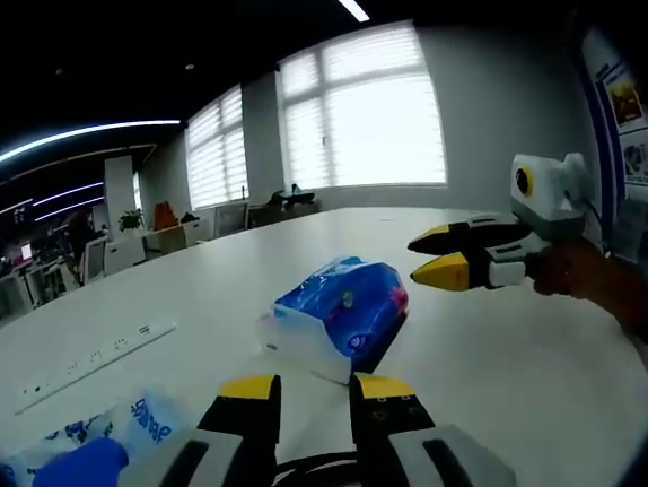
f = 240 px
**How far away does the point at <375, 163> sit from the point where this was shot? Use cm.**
212.7 cm

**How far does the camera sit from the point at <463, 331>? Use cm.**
20.1 cm

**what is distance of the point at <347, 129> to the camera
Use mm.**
2187 mm

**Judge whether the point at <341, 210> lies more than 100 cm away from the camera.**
yes

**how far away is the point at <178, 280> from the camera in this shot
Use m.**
0.448 m

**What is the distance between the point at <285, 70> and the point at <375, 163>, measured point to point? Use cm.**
172.3 cm

